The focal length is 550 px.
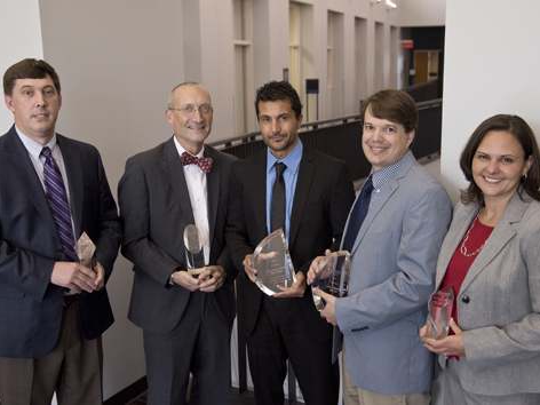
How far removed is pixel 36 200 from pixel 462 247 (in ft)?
5.72

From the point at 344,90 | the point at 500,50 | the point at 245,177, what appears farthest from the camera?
the point at 344,90

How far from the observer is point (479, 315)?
5.96 ft

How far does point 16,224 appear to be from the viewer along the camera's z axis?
7.67 feet

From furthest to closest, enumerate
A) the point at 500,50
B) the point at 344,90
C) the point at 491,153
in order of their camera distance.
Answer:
the point at 344,90
the point at 500,50
the point at 491,153

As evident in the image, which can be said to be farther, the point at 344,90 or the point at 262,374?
the point at 344,90

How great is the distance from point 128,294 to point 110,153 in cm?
93

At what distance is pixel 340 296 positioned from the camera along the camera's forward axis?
7.04ft

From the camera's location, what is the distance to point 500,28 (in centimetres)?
214

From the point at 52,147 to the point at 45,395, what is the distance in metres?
1.15

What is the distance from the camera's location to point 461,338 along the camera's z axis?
5.94 ft

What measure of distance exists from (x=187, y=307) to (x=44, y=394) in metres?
0.76

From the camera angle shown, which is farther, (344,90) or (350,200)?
(344,90)

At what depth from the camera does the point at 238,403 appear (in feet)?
11.3

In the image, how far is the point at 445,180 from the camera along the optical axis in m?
2.36

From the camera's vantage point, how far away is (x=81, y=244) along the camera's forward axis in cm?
228

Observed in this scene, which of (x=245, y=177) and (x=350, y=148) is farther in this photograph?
(x=350, y=148)

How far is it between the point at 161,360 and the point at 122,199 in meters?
0.80

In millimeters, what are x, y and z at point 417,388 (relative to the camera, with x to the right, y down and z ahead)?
(550, 695, 2051)

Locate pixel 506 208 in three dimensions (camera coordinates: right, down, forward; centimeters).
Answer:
(79, 2, 183)

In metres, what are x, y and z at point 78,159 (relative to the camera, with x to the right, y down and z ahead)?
(-0.90, -0.20, 2.57)

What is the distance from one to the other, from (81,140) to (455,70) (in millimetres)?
2104

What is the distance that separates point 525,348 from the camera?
5.67ft
